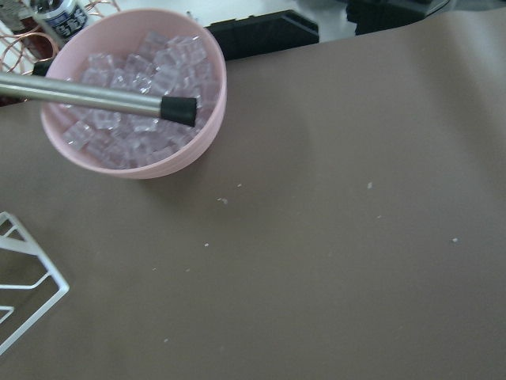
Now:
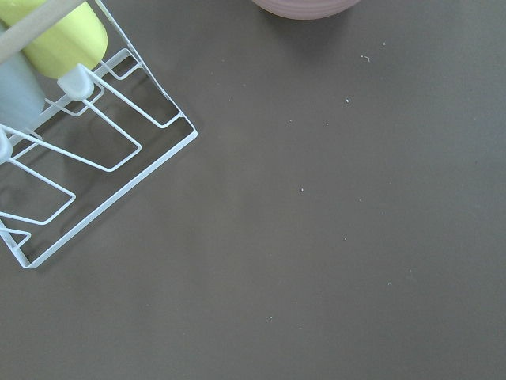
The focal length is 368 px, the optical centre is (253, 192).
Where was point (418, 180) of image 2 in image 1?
[273, 324]
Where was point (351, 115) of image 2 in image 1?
[209, 260]
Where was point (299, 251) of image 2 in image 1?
out of view
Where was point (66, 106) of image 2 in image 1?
out of view
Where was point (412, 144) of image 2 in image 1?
[267, 285]
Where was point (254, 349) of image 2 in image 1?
out of view
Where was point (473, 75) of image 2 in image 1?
[323, 209]
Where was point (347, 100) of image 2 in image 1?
[206, 245]
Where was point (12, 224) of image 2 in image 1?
out of view
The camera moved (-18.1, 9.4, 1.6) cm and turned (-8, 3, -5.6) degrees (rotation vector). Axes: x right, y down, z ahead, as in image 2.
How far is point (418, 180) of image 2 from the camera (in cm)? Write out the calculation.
Same point in image 1: (273, 324)
Lens distortion: small
With the camera's turn undone = (273, 324) rotated by (8, -3, 5.6) degrees = (243, 269)
Disparity in x = 243 − 418 = -175 px
Pixels from centre = 243 − 253 = -10 px
Depth = (focal length × move right − pixels from centre × move ahead) ÷ disparity = (368 × (-18.1) − (-10) × 1.6) ÷ (-175) = (-6660.8 − (-16)) ÷ (-175) = -6644.8 ÷ (-175) = 38.0 cm
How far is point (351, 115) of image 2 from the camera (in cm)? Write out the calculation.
Same point in image 1: (209, 260)
Lens distortion: small
With the camera's turn undone = (209, 260) rotated by (8, -3, 5.6) degrees = (186, 203)
Disparity in x = 186 − 351 = -165 px
Pixels from centre = 186 − 253 = -67 px
Depth = (focal length × move right − pixels from centre × move ahead) ÷ disparity = (368 × (-18.1) − (-67) × 1.6) ÷ (-165) = (-6660.8 − (-107.2)) ÷ (-165) = -6553.6 ÷ (-165) = 39.7 cm
